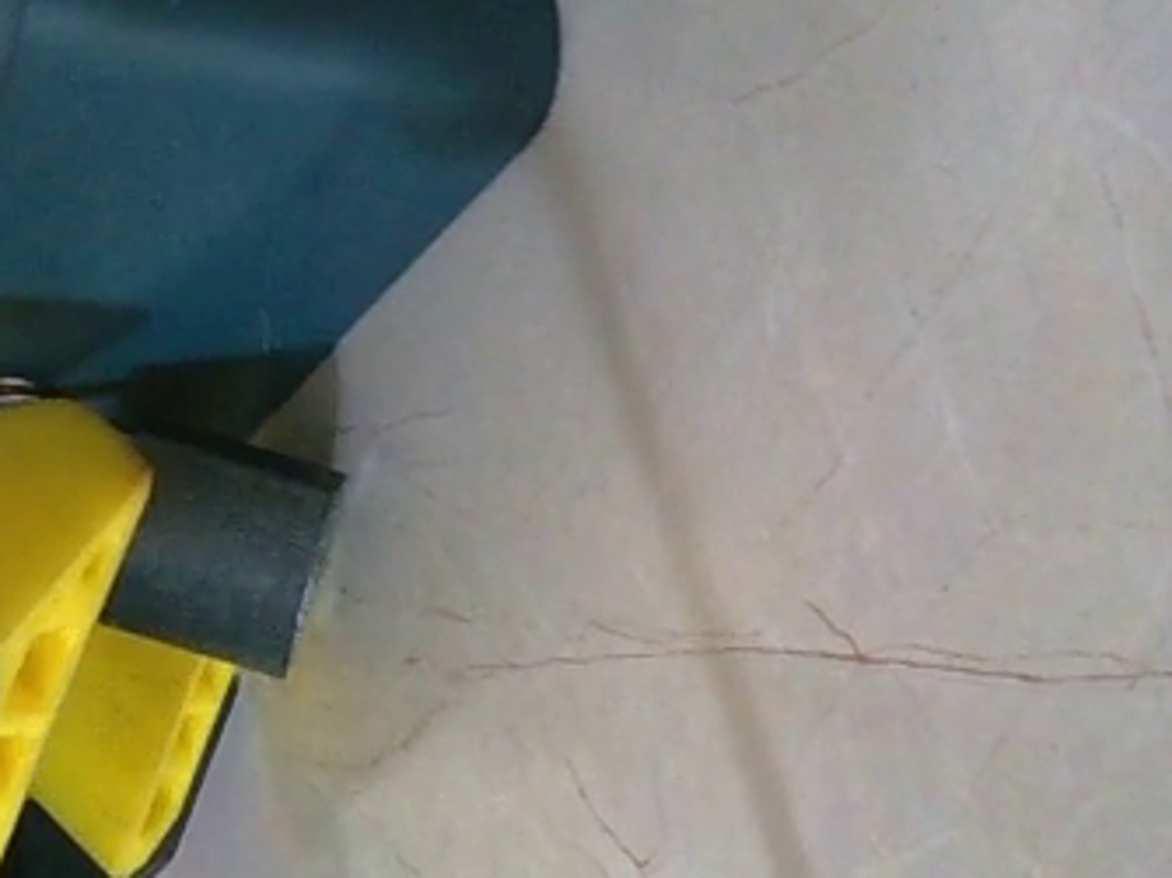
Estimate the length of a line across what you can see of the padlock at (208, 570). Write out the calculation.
Real size ≈ 2.8 cm
Edges: (186, 649), (245, 443)
Apparent size = √((245 − 186)² + (649 − 443)²) = 214 px
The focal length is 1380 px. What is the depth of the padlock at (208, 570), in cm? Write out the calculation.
Distance = focal length × real size ÷ apparent size = 1380 × 2.8 ÷ 214 = 18.1 cm
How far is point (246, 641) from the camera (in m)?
0.182
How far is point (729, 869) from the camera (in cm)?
14.0
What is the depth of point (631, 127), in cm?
14.4
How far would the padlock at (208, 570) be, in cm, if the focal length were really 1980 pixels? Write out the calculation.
Distance = focal length × real size ÷ apparent size = 1980 × 2.8 ÷ 214 = 25.9 cm
